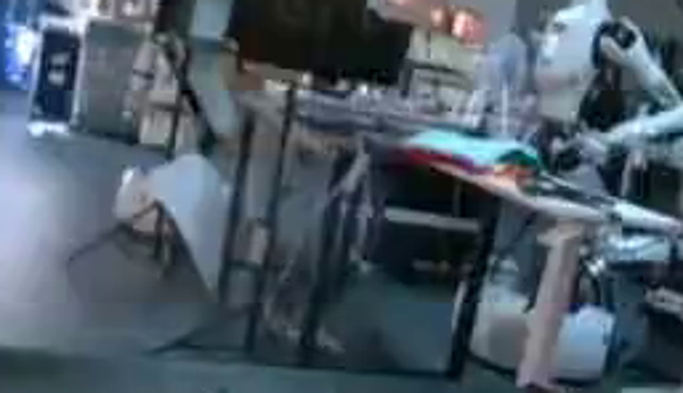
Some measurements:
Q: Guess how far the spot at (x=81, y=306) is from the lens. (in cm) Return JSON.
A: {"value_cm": 298}
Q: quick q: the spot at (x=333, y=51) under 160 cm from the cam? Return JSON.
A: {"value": false}
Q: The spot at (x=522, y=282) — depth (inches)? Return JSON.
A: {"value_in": 128}
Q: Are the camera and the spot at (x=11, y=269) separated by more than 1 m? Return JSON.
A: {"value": true}
